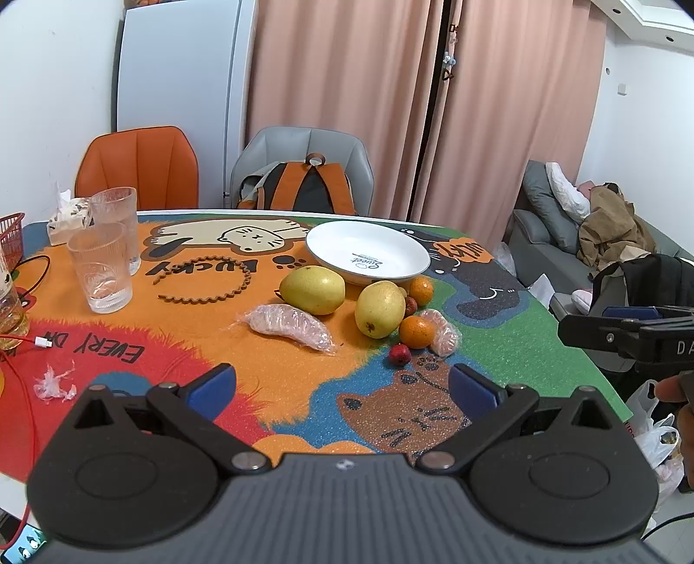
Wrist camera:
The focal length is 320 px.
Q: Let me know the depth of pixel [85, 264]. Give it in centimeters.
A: 29.2
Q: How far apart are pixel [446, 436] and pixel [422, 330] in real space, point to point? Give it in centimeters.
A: 12.9
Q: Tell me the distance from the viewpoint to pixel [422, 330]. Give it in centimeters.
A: 36.7
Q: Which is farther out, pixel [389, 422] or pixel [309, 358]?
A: pixel [309, 358]
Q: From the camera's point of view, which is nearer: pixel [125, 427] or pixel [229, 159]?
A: pixel [125, 427]
